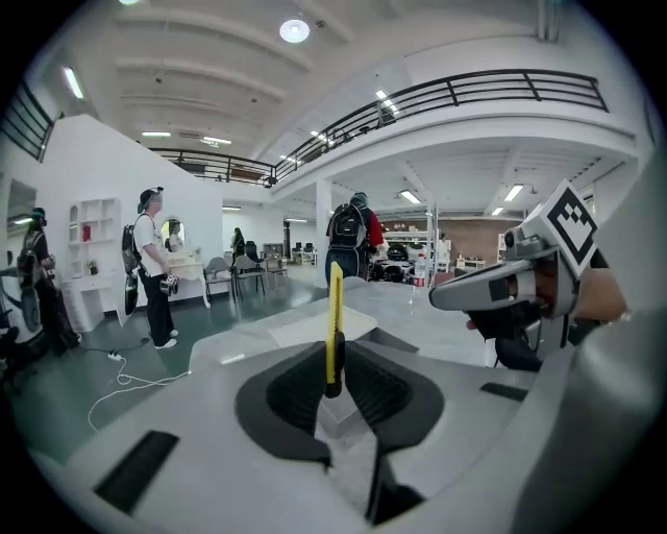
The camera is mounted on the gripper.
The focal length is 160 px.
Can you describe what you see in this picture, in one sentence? A fisheye view shows a black gripper holding a yellow utility knife in a large white room with a balcony, where several people with backpacks stand and another gripper with a black-and-white marker is visible on the right.
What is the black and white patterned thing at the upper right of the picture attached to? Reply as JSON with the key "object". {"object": "hand-held gripper"}
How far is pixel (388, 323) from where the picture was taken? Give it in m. 0.53
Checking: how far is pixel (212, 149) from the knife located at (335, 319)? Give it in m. 7.82
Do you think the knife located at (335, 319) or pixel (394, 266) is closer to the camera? knife located at (335, 319)
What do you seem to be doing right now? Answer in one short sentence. I seem to be holding or moving a yellow utility knife.
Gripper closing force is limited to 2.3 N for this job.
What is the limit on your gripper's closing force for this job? 2.3 N
